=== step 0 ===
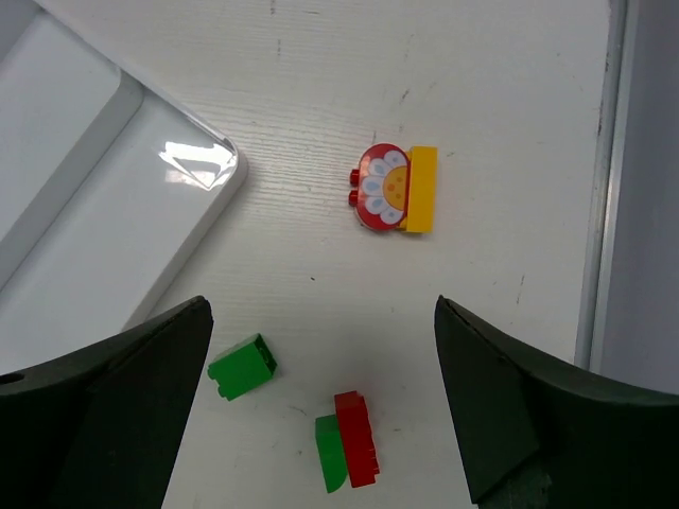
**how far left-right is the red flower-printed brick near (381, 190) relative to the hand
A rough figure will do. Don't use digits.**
right four centimetres

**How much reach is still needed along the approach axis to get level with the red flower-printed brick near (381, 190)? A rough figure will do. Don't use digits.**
fifteen centimetres

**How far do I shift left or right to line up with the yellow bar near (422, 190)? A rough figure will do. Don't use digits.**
right seven centimetres

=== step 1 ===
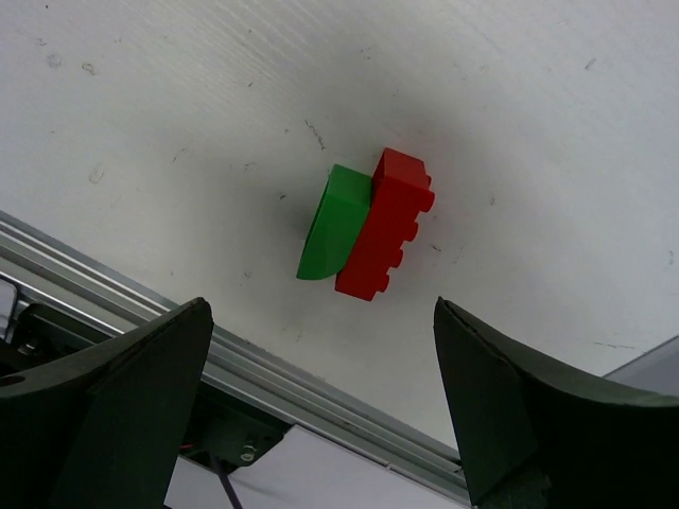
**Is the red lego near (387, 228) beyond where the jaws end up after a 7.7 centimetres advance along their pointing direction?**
no

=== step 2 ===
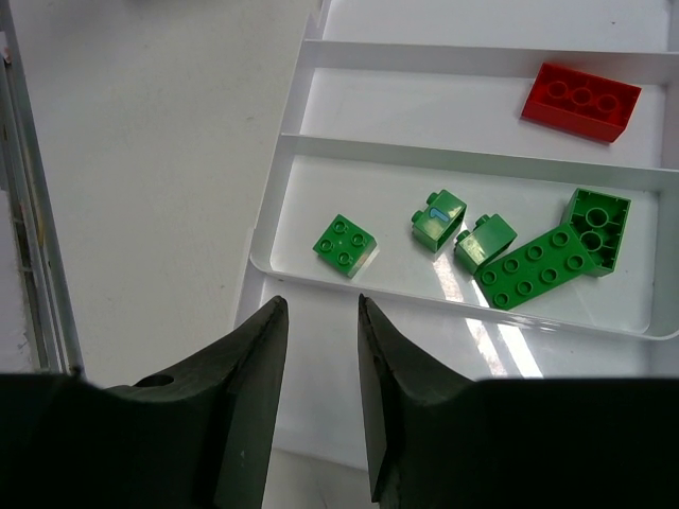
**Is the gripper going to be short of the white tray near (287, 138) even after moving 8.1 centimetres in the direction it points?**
yes

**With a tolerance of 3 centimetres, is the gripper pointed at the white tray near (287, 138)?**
no

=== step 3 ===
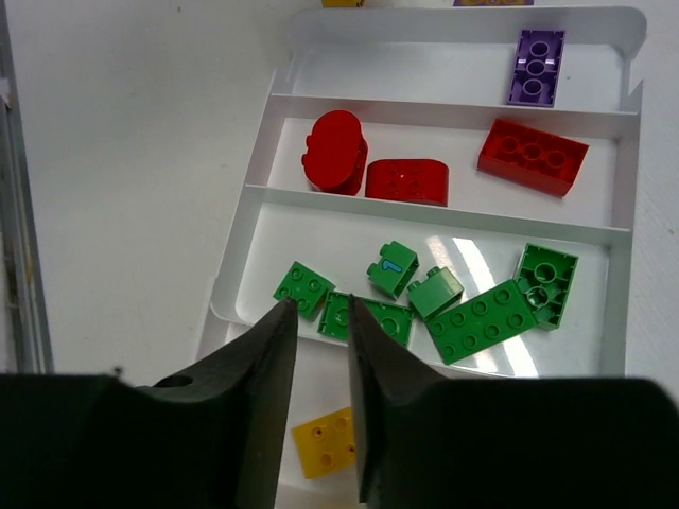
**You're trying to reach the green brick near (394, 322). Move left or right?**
right

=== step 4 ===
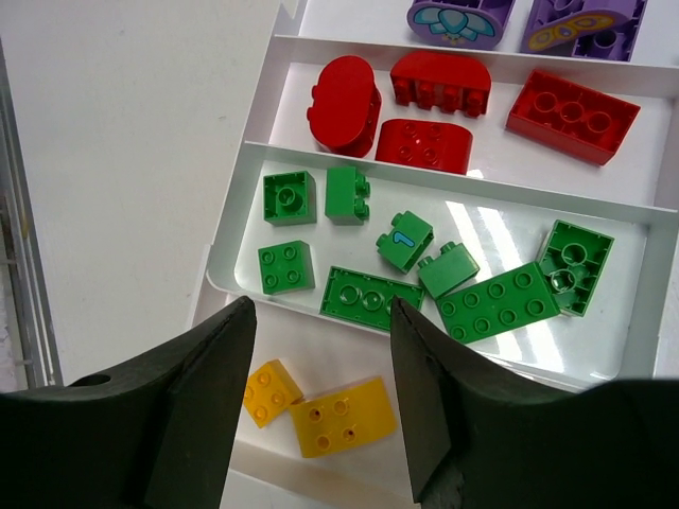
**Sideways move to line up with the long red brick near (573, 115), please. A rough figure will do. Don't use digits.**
right fifteen centimetres

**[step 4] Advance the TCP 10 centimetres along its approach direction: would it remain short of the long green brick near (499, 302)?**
no

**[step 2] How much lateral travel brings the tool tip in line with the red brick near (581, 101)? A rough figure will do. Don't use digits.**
right seventeen centimetres

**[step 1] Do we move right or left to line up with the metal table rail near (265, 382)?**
left

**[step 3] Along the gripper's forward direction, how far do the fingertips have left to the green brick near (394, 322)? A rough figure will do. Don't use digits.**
seven centimetres

